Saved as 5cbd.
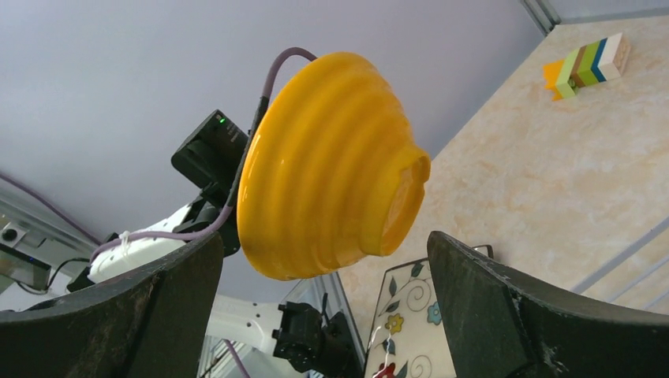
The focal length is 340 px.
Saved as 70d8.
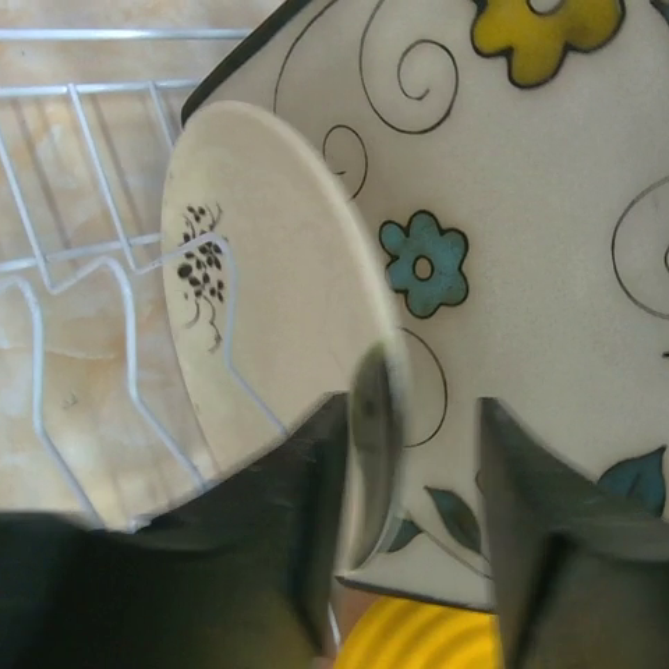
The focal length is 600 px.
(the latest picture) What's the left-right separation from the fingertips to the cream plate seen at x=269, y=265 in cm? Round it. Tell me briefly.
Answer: I'd say 4 centimetres to the left.
